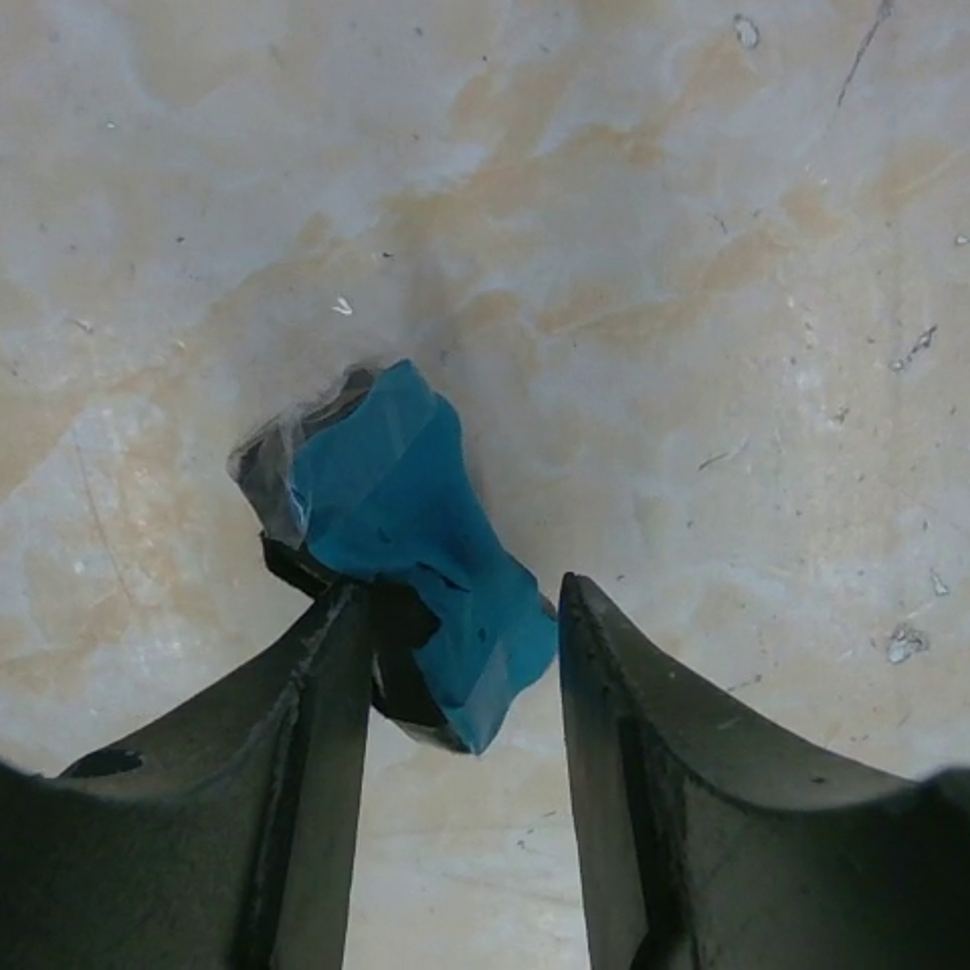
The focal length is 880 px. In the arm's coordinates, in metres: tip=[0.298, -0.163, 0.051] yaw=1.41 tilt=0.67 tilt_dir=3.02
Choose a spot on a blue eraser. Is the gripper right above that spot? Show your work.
Blue eraser: at (403, 506)
Spot straight below the gripper: (465, 598)
Offset right in the image ≈ -0.009 m
Offset up in the image ≈ 0.020 m
Image right, in the arm's axes = (cos(yaw), sin(yaw)) = (cos(1.41), sin(1.41)) = (0.160, 0.987)
Image up, in the arm's axes = (-sin(yaw), cos(yaw)) = (-0.987, 0.160)
Move = offset right × image right + offset up × image up = -0.009 × (0.160, 0.987) + 0.020 × (-0.987, 0.160) = (-0.021, -0.006) m
Target = tip + move = (0.298, -0.163) + (-0.021, -0.006) = (0.277, -0.169) m
Length of the move = √((-0.021)² + (-0.006)²) = 0.022 m
Lined up (within 0.02 m)? 0.022 ≥ 0.02, so no
